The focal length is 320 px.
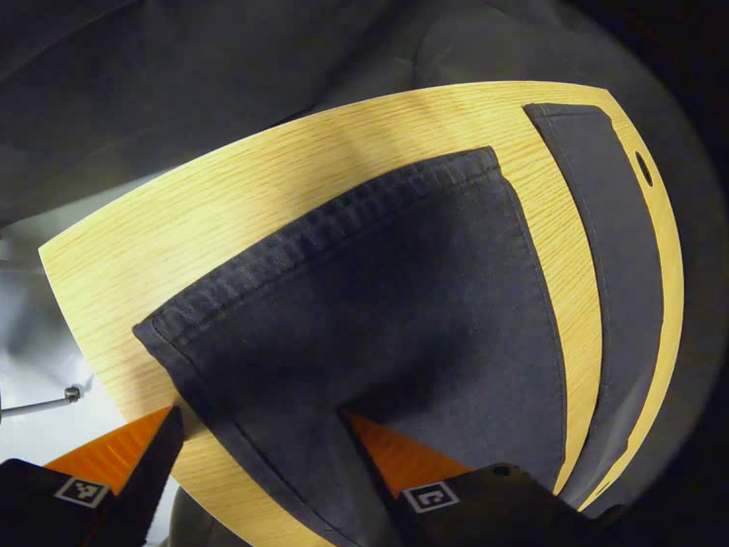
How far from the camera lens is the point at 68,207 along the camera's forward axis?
681mm

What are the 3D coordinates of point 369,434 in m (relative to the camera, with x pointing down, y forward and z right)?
(0.076, 0.118, 0.007)

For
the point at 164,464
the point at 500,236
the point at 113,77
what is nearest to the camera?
the point at 164,464

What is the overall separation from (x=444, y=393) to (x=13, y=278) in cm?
134.7

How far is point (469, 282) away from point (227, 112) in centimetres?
64.5

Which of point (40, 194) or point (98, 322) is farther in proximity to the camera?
point (40, 194)

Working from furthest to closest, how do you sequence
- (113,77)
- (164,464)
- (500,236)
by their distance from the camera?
1. (113,77)
2. (500,236)
3. (164,464)

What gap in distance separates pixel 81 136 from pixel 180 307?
0.597 metres

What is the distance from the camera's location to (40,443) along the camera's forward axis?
0.577 meters

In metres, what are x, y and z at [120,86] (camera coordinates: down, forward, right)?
(-0.360, 0.296, -0.343)

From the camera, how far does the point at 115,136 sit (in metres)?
0.425

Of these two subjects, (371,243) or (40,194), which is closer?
(371,243)

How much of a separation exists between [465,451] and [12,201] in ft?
3.615

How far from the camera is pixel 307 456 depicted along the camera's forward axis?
0.426ft

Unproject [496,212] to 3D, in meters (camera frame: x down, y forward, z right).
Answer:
(-0.036, 0.156, 0.074)

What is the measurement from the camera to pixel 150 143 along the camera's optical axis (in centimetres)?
52.9

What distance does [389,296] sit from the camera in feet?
0.457

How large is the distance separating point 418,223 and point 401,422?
110 mm

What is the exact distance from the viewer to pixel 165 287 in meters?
0.113

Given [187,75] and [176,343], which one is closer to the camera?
[176,343]

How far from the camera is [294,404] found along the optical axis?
128mm

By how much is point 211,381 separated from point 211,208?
0.287 ft

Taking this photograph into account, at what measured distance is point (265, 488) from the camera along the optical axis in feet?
0.414
